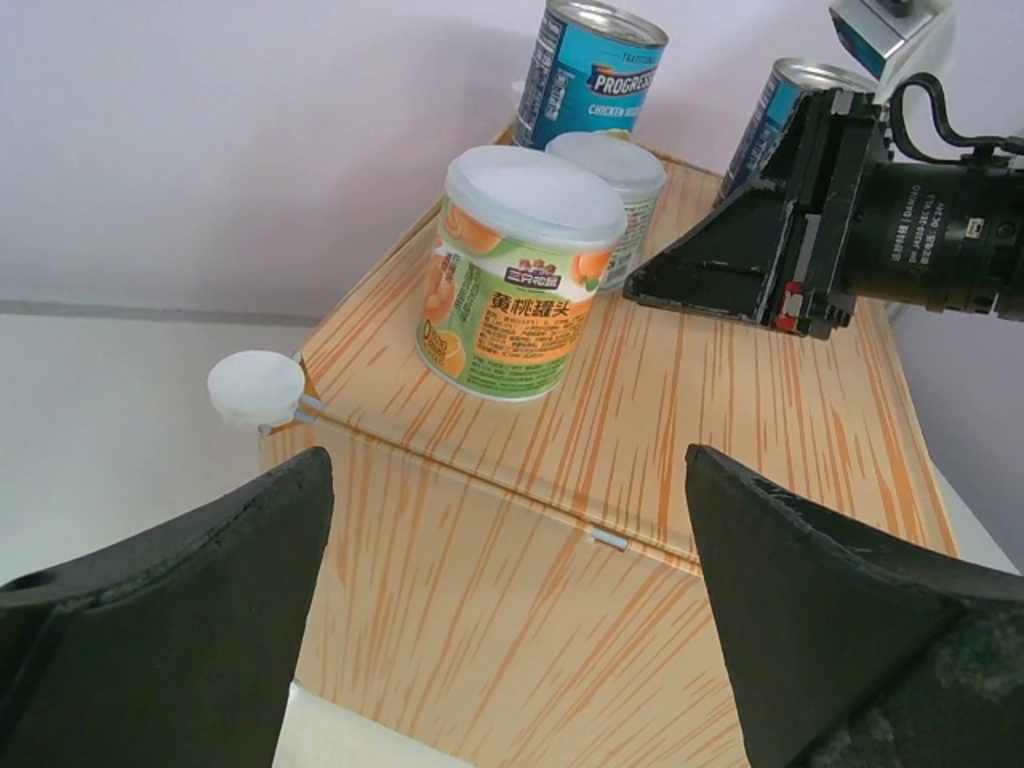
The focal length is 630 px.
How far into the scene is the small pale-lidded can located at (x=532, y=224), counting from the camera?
228 mm.
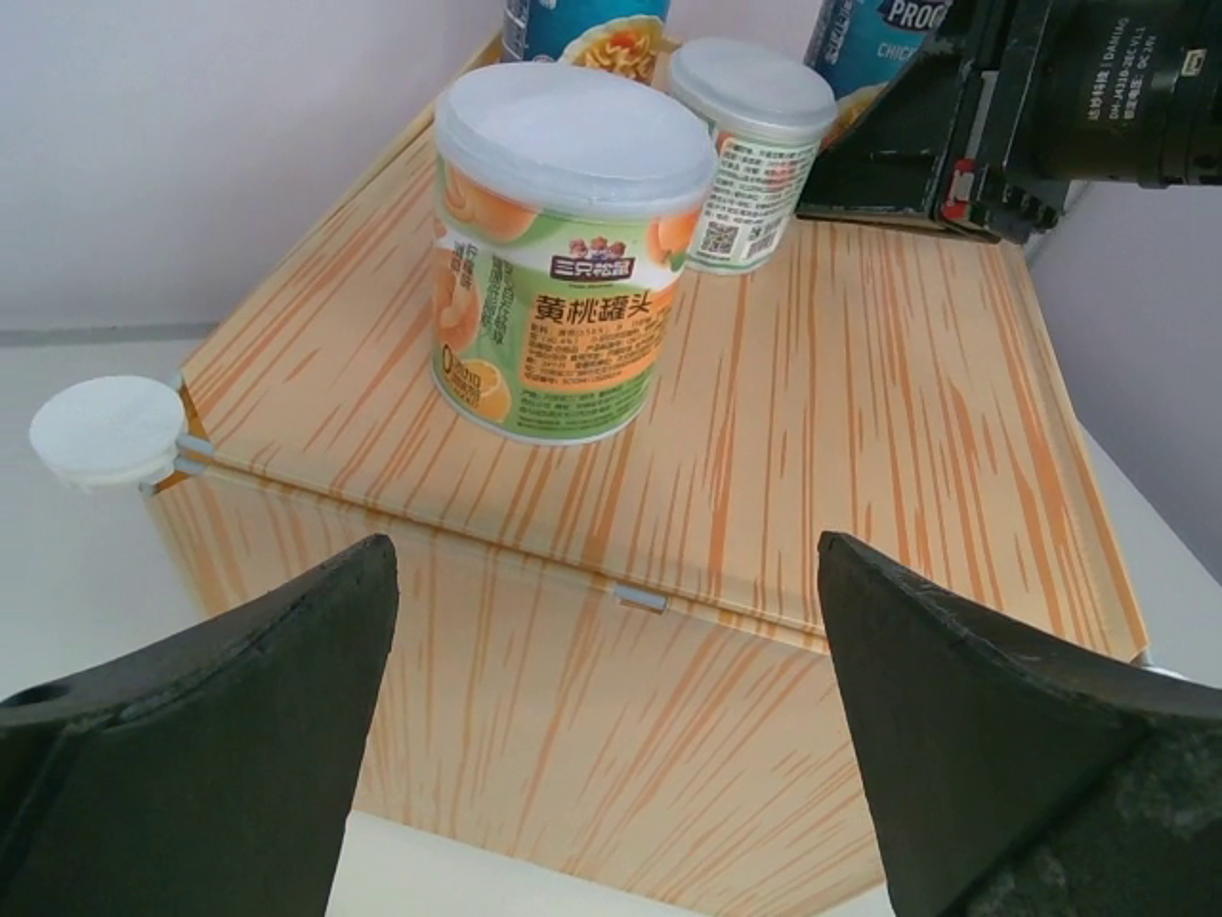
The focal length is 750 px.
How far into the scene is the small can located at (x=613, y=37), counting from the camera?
367 mm.
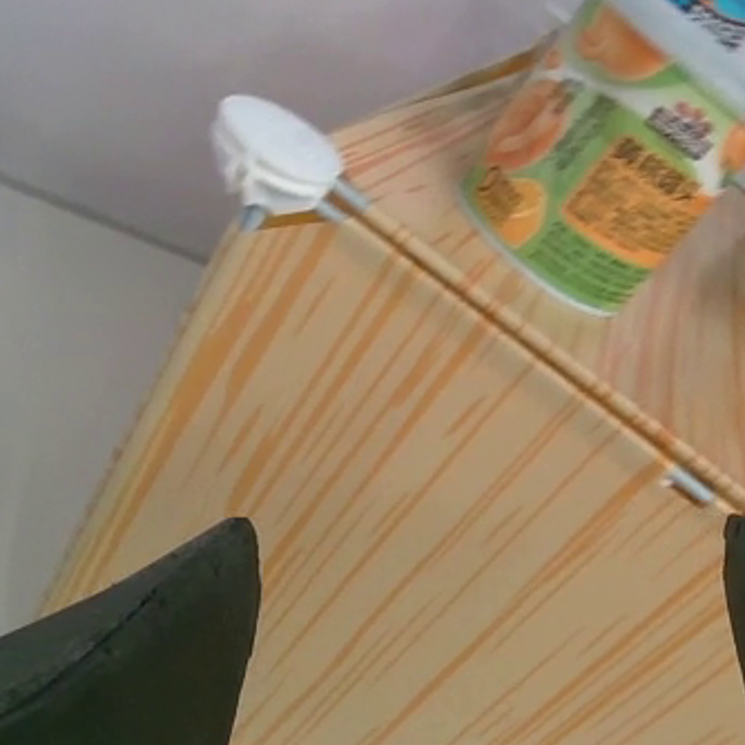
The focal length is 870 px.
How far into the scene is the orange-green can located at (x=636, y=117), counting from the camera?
255 mm.
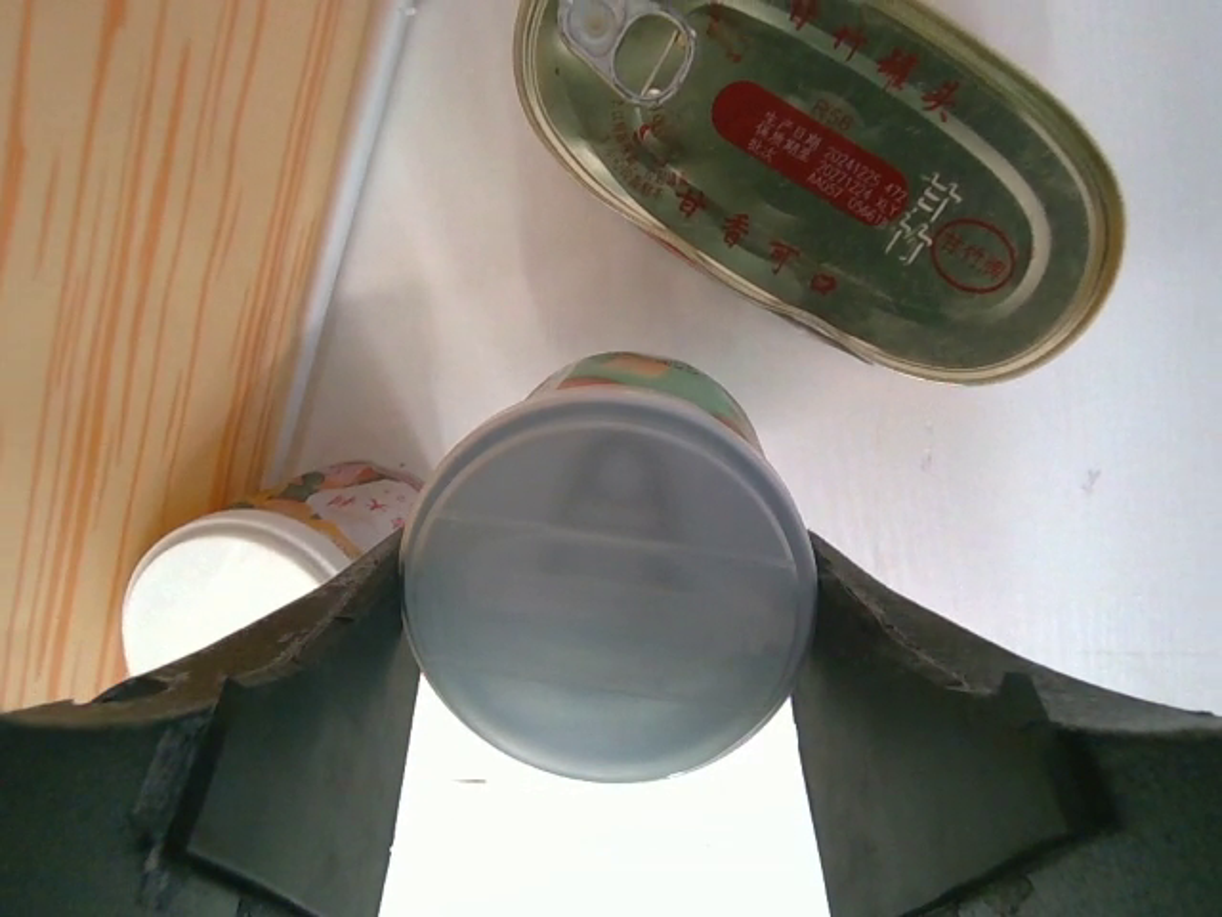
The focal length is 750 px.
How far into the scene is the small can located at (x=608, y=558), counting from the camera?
113 mm.
